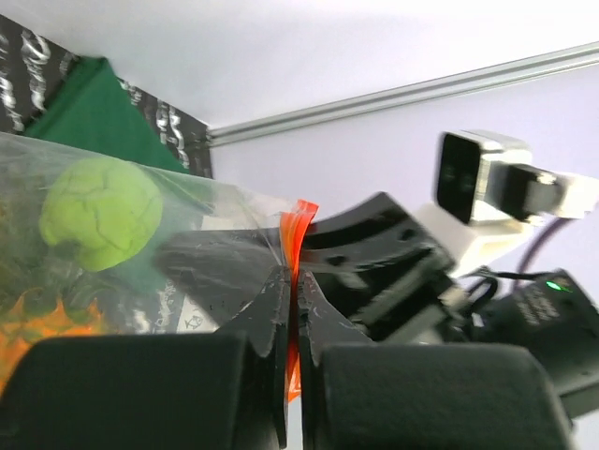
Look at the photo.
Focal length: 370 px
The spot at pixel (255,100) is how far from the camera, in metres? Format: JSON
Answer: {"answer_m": 0.678}
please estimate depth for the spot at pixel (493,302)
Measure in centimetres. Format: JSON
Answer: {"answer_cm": 21.2}
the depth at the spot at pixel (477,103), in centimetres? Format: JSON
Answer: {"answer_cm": 68.0}
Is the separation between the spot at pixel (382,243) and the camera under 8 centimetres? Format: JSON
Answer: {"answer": false}
